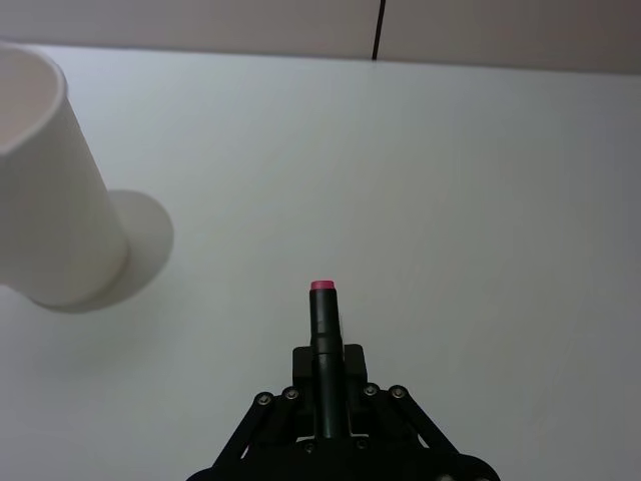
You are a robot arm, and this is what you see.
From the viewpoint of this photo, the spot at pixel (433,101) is 32.7 cm away.
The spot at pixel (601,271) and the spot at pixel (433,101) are 17.8 cm apart.
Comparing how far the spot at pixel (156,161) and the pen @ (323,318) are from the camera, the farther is the spot at pixel (156,161).
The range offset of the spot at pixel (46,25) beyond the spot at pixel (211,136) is 5.9 cm.
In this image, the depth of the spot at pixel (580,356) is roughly 23.2 cm.
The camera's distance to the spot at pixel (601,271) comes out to 26.1 cm.
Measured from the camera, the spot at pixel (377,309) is 24.1 cm away.
